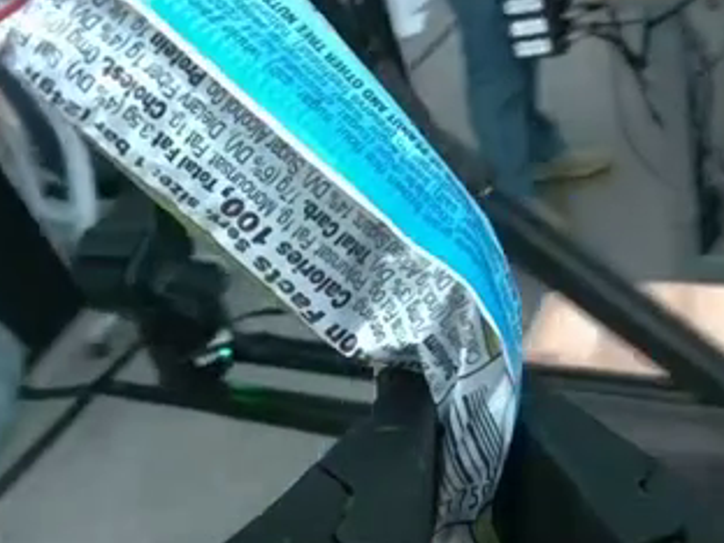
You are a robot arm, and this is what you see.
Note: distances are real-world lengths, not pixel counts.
Query: need distance the spot at pixel column 458, row 469 to the spot at pixel column 630, row 42
Result: about 1.41 m
Query: Find the difference in distance from the camera, the spot at pixel column 532, row 17 versus the spot at pixel column 458, row 469.
Result: about 1.35 m
Query: Tell which is farther away: the spot at pixel column 249, row 490 or the spot at pixel column 84, row 423.
Result: the spot at pixel column 84, row 423
Query: For this image, determine the depth of the spot at pixel column 606, row 172.
Result: about 2.23 m
Query: Is it the spot at pixel column 145, row 474 or the spot at pixel column 630, row 42 that's closer to the camera?
Result: the spot at pixel column 630, row 42
Query: How far would I have to move to get from the spot at pixel column 606, row 172 to the spot at pixel column 532, row 17 in a straight line?
Result: about 0.91 m
Query: what's the real distance the spot at pixel column 145, row 474 to the spot at pixel column 249, row 490
Result: about 0.33 m
